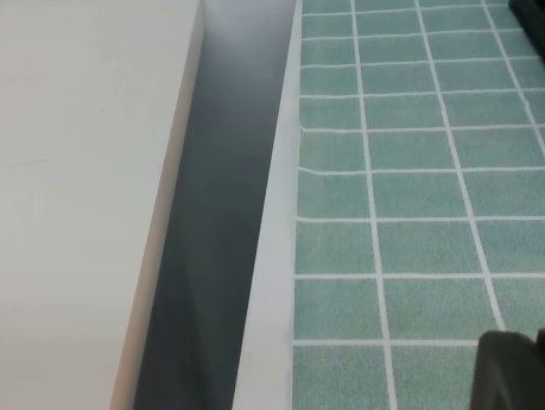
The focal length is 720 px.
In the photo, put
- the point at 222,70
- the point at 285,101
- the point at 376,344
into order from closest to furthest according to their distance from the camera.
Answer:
the point at 376,344
the point at 285,101
the point at 222,70

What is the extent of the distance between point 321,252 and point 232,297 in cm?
50.4

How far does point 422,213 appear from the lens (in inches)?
15.63

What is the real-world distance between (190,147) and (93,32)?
17.0 cm

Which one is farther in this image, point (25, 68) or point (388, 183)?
point (25, 68)

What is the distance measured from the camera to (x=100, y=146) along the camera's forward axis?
0.481 m

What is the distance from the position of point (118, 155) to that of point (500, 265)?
0.816ft

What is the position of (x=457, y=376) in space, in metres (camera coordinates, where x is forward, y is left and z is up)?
(0.316, -0.080, -0.074)

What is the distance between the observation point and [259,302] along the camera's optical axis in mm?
363

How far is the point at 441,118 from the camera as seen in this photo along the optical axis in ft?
1.527

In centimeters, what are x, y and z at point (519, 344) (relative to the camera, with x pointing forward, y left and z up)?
(10.8, -3.6, -2.0)

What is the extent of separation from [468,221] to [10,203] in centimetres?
26.9

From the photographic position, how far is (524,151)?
17.08 inches

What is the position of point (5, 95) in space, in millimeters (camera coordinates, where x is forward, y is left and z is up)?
(541, 201, 82)

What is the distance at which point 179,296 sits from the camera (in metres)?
0.872

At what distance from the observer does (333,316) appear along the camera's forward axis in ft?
1.135

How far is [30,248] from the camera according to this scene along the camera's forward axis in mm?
406

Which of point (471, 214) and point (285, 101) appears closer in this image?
point (471, 214)

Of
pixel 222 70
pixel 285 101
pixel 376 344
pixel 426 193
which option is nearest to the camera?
pixel 376 344

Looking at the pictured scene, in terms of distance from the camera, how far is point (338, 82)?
0.508 metres

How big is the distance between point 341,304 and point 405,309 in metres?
0.030

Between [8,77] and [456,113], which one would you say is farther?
[8,77]

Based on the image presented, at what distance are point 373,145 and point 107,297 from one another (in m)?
0.186
